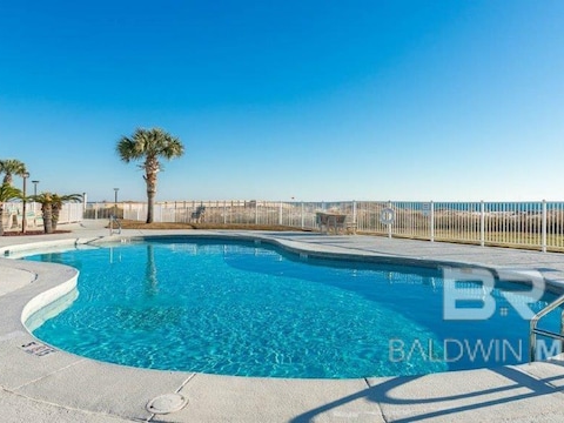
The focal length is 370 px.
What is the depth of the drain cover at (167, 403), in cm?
199.7
